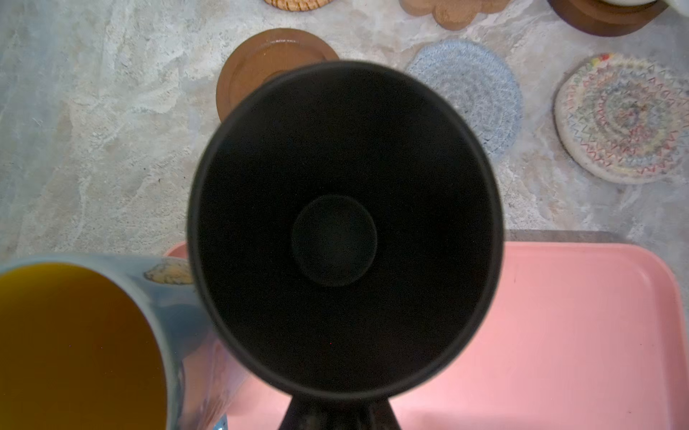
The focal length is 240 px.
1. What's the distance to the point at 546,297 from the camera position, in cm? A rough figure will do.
Its depth is about 18 cm.
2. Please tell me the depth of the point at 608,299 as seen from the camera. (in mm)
182 mm, roughly.
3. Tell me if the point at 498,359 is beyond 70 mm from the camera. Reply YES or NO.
YES
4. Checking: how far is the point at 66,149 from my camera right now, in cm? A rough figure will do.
Close to 21 cm.
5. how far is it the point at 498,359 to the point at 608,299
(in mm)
Around 95 mm, point to point.
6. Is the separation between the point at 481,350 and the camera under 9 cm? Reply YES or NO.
NO
